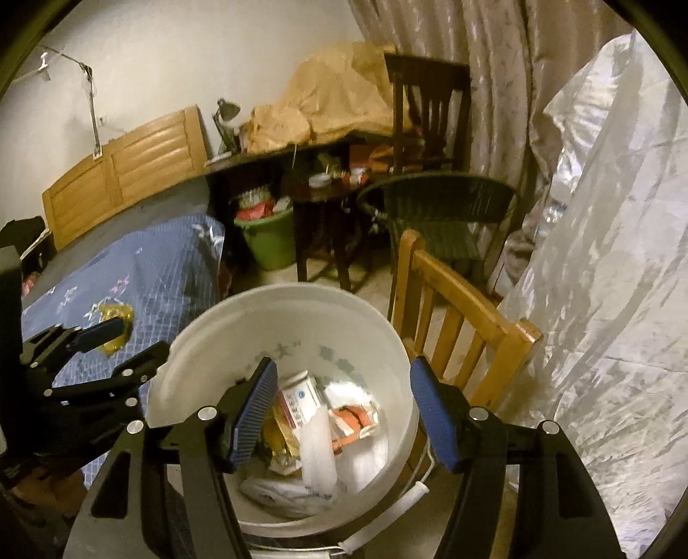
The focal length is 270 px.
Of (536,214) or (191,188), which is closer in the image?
(536,214)

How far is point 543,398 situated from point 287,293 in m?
0.372

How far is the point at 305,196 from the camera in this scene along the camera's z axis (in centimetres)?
94.0

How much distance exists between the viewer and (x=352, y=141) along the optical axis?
1160mm

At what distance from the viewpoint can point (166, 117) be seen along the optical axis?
1.205m

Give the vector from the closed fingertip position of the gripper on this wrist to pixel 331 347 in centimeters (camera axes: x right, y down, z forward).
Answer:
(-1.7, 3.6, 21.0)

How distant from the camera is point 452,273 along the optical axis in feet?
1.053

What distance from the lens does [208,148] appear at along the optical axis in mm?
1501

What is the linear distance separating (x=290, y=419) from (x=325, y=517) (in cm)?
24.6

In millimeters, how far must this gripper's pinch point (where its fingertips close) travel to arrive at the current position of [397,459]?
76

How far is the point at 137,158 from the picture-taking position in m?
1.233

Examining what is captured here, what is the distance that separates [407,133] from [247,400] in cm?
123.0

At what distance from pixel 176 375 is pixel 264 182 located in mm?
1264

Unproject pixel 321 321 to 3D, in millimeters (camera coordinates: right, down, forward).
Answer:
(-26, 36, 313)

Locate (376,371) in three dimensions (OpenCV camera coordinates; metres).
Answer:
(0.038, 0.093, 0.298)

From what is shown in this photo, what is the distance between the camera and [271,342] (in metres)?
0.337

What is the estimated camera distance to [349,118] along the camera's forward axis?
3.558 ft

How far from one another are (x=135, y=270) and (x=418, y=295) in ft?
2.012

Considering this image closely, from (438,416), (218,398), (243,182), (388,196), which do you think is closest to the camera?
(438,416)

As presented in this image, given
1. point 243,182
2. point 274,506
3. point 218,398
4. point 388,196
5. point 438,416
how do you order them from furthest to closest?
point 243,182, point 388,196, point 218,398, point 274,506, point 438,416

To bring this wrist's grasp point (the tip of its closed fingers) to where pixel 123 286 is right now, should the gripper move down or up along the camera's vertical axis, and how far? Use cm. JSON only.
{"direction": "up", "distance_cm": 4.8}

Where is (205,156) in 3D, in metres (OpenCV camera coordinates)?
(-0.962, -0.942, 1.467)

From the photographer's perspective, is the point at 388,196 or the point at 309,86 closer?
the point at 388,196

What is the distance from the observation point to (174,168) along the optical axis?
4.593 ft

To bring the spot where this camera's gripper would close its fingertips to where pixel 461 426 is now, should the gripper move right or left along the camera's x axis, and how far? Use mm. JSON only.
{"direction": "right", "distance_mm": 37}

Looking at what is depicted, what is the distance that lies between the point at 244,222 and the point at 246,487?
1.164 meters
